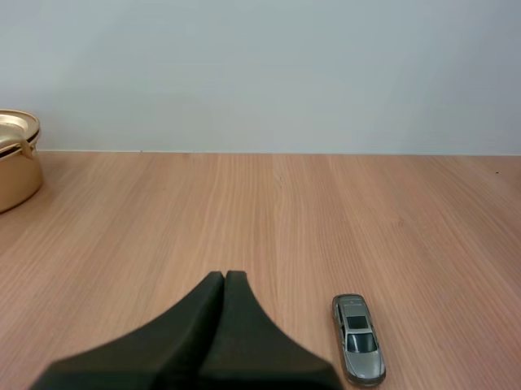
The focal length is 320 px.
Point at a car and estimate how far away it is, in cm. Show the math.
Location: (358, 336)
Edges: (339, 344), (376, 336)
Size in pixels = sqrt((376 - 339)**2 + (344 - 336)**2) = 38 px
True size ~ 2.6 cm
Depth = focal length * true size / size in pixels = 320 * 2.6 / 38 = 21.9 cm
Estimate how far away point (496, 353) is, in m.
0.226
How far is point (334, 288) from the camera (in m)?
0.273
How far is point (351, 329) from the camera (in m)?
0.221
